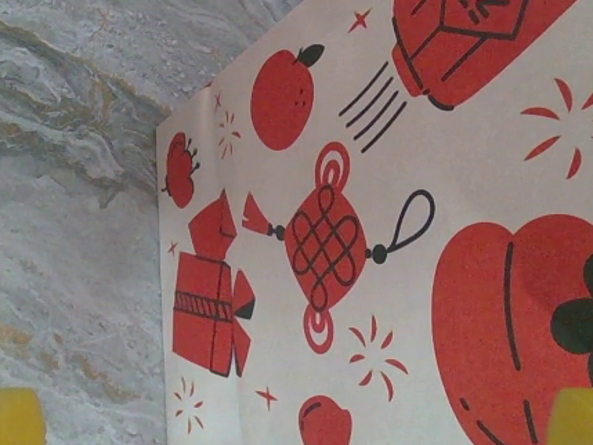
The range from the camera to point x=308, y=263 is 178 millimetres.
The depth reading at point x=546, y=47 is 118 millimetres.
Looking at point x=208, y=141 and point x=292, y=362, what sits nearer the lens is point x=292, y=362.
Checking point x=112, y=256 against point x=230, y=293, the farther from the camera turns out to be point x=112, y=256.
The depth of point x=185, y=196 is 250 millimetres.
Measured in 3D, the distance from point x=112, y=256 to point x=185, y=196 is 45 millimetres.
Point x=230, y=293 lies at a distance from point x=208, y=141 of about 68 millimetres.
